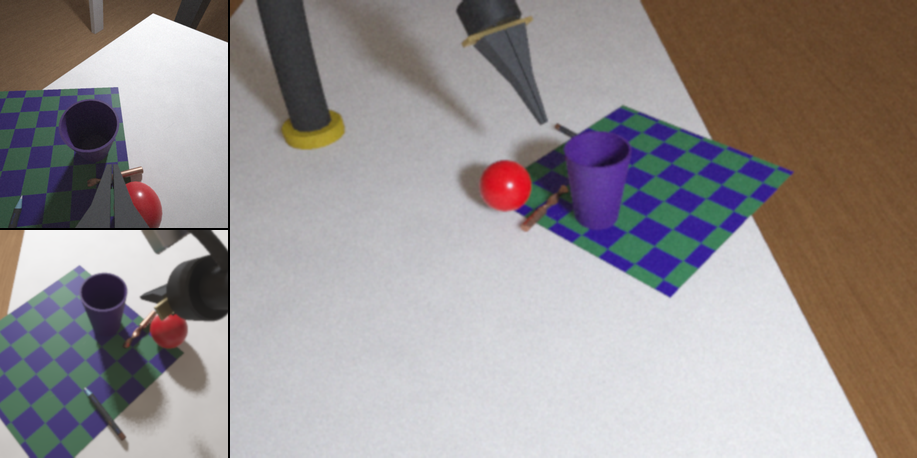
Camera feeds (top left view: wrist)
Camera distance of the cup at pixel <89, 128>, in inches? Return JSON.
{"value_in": 10.4}
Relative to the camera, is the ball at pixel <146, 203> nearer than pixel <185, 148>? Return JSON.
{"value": true}
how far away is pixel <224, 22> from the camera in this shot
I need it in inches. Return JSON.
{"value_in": 82.2}
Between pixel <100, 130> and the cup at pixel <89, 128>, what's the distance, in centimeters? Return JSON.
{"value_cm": 2.1}
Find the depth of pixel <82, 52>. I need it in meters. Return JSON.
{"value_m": 1.575}
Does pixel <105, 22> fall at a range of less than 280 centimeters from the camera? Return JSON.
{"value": true}
